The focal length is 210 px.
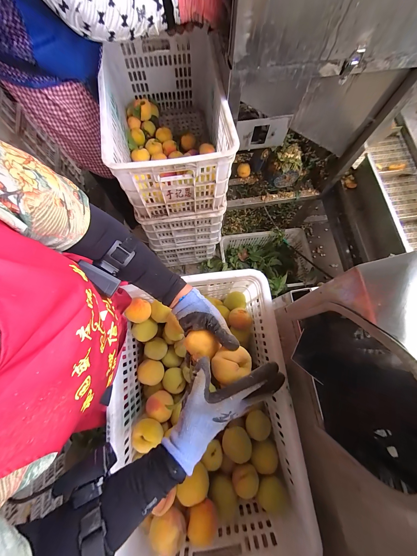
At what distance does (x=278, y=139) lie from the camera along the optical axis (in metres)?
0.787

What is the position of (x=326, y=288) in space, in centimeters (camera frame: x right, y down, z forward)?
(13.3, 1.1, 23.8)

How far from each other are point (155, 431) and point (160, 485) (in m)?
0.207

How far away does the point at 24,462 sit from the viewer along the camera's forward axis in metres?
0.192

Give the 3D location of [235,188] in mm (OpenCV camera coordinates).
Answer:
(215, -714, 1684)

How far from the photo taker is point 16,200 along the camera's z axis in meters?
0.197

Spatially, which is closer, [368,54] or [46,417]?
[46,417]

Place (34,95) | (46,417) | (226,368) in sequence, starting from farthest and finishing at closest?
(34,95)
(226,368)
(46,417)

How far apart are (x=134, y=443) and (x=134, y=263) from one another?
0.386 m

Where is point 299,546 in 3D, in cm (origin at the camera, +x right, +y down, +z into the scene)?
(15.9, 47.2, 37.1)

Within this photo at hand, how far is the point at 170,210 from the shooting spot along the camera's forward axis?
2.585 feet

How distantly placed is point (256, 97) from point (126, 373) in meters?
0.838

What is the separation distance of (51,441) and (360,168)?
1.401 metres

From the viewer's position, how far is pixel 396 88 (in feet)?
2.156

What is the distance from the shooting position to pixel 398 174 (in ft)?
3.689

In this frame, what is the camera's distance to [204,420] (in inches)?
11.49

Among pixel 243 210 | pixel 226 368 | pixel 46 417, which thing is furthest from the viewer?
pixel 243 210

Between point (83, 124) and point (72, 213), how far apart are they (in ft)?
2.098

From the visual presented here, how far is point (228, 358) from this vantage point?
334 mm

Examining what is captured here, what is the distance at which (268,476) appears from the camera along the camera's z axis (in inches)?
18.89

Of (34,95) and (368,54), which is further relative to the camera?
(34,95)

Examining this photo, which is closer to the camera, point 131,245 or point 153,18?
point 131,245

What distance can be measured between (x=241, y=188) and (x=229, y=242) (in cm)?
60.0
